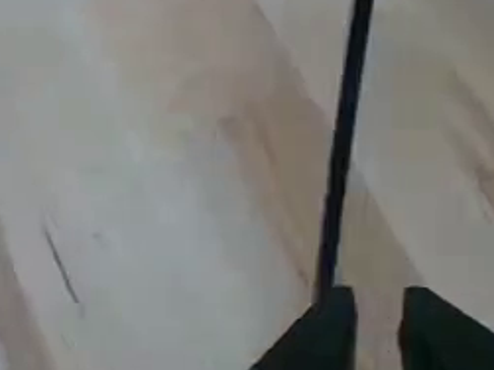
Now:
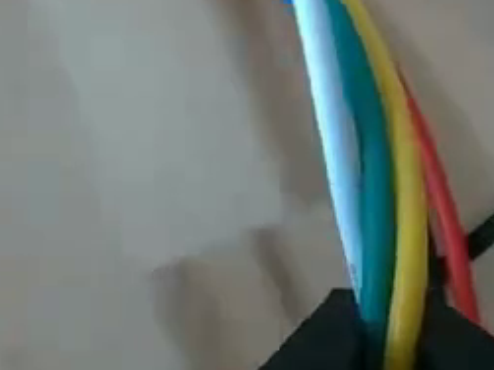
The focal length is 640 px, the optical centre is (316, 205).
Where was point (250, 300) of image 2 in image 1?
out of view
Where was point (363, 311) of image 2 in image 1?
on the gripper
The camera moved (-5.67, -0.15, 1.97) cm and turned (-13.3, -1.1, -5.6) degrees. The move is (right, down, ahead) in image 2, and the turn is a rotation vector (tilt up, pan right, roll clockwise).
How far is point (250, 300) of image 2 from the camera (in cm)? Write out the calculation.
In image 1: out of view, so can't triangulate
Depth ≈ 13.5 cm
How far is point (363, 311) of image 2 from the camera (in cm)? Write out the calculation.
In image 1: it moves with the camera, so can't triangulate
Depth ≈ 8.9 cm
